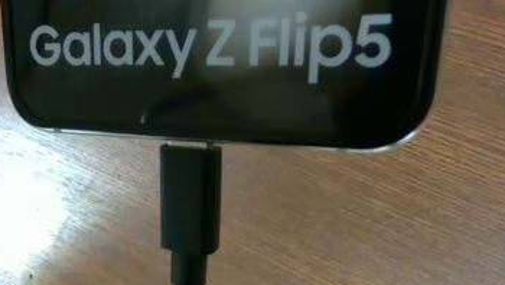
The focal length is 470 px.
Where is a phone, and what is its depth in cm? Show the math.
Location: (212, 36)
Edges: (5, 40), (440, 40)
Apparent span = 440 - 5 = 435 px
True span: about 6.9 cm
Distance = focal length * true span / apparent span = 470 * 6.9 / 435 = 7.5 cm
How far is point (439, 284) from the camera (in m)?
0.24
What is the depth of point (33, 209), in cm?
35.7
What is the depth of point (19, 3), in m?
0.08
